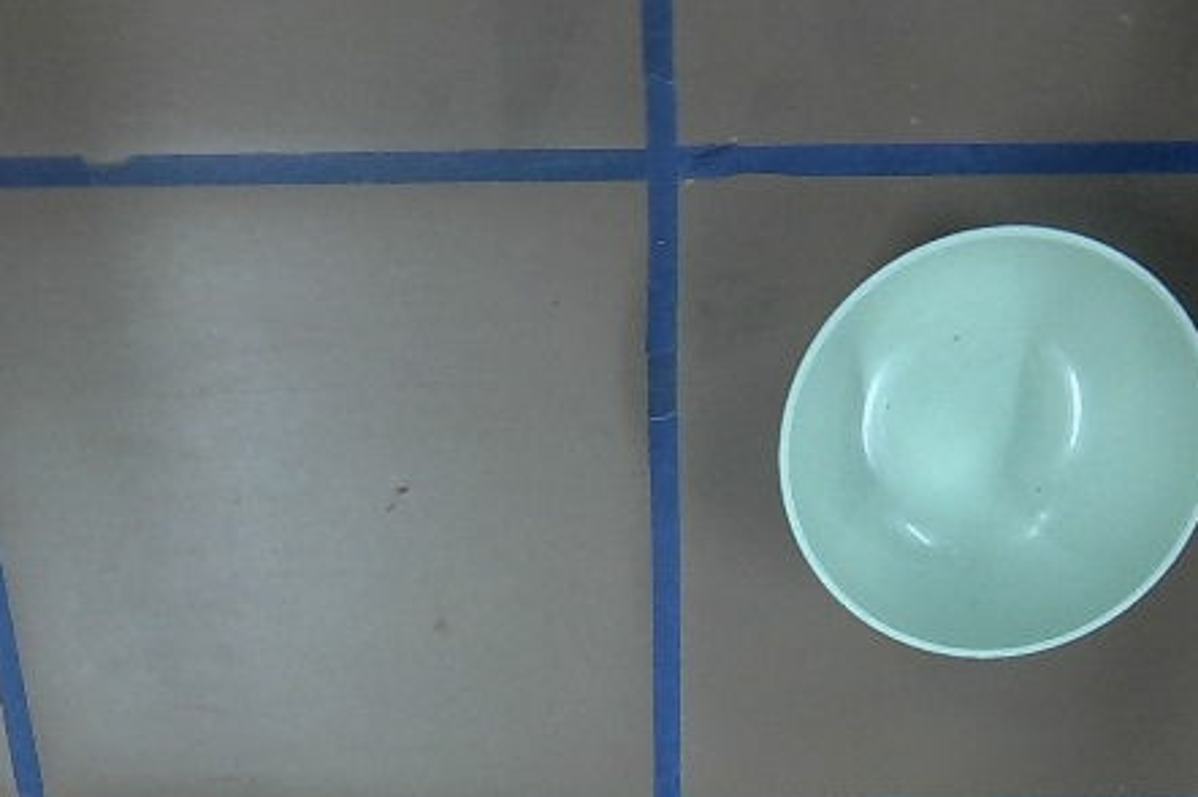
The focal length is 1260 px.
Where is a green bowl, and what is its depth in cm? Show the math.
Pixel: (998, 445)
Opposite edges: (1000, 229), (1000, 657)
Apparent size = 657 − 229 = 428 px
Actual size ≈ 13.4 cm
Depth = focal length × actual size / apparent size = 1260 × 13.4 / 428 = 39.4 cm
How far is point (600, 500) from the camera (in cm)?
44.9
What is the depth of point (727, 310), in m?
0.429
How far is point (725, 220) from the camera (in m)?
0.420
